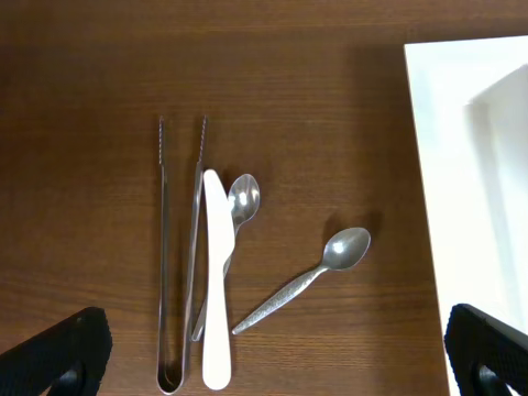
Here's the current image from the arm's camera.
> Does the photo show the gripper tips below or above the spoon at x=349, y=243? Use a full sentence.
The gripper tips appear below the spoon at x=349, y=243 in the photo.
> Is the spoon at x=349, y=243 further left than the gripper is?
No.
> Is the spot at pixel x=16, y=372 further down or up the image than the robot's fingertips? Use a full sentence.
The spot at pixel x=16, y=372 is further down in the image.
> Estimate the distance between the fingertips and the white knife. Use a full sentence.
From the end effector fingertips to the white knife it is 8.4 inches.
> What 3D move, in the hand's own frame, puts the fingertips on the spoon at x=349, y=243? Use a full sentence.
In the gripper's own frame, the offset from the fingertips to the spoon at x=349, y=243 is 2.1 inches to the right, 3.2 inches down and 6.5 inches forward.
